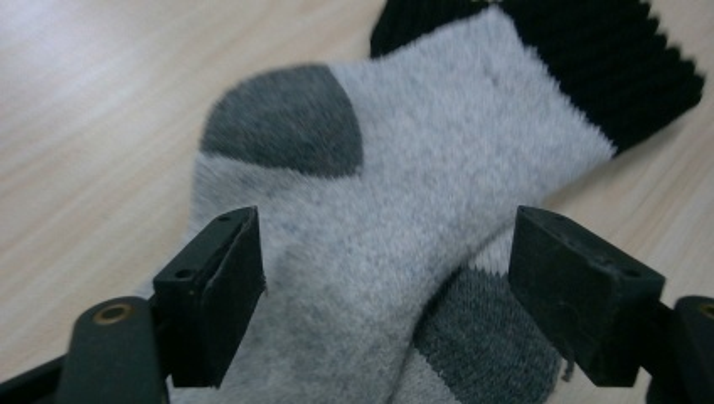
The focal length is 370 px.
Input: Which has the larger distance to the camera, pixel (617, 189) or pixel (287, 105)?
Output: pixel (617, 189)
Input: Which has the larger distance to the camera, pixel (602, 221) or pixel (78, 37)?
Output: pixel (78, 37)
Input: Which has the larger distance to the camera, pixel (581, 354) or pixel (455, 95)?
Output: pixel (455, 95)
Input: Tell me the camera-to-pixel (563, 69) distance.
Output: about 159 mm
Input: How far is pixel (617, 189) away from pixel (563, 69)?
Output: about 57 mm
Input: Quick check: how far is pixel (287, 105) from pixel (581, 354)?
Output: about 113 mm
